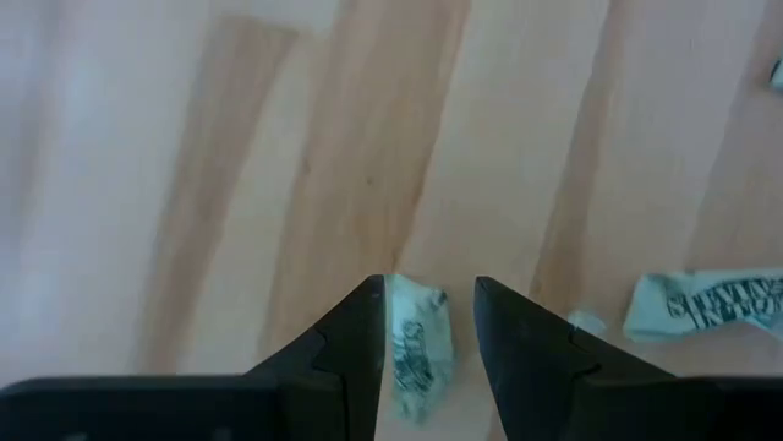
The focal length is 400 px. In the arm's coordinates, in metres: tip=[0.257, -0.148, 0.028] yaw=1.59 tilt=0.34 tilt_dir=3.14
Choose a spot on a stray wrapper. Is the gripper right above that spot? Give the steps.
Stray wrapper: at (420, 326)
Spot straight below the gripper: (424, 280)
Offset right in the image ≈ -0.002 m
Offset up in the image ≈ -0.015 m
Image right, in the arm's axes = (cos(yaw), sin(yaw)) = (cos(1.59), sin(1.59)) = (-0.019, 1.000)
Image up, in the arm's axes = (-sin(yaw), cos(yaw)) = (-1.000, -0.019)
Move = offset right · image right + offset up · image up = -0.002 · (-0.019, 1.000) + (-0.015) · (-1.000, -0.019) = (0.015, -0.002) m
Goal = tip + move = (0.257, -0.148) + (0.015, -0.002) = (0.272, -0.150) m
Length of the move = √(0.015² + (-0.002)²) = 0.015 m
Lined up (within 0.02 m)? 0.015 < 0.02, so yes
